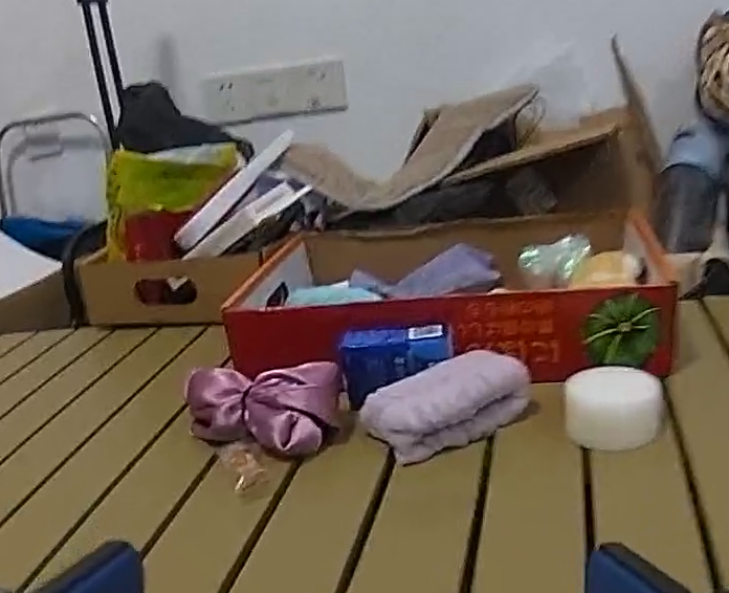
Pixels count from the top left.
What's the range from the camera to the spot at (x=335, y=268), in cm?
Approximately 76.8 centimetres
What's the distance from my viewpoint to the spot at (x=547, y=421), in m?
Approximately 0.482 metres
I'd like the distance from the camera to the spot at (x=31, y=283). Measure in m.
Approximately 1.154 metres
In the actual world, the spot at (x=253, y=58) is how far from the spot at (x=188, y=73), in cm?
Approximately 12.9 centimetres
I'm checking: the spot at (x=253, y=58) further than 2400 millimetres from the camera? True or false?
False
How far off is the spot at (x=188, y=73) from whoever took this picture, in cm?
Approximately 132.5 centimetres
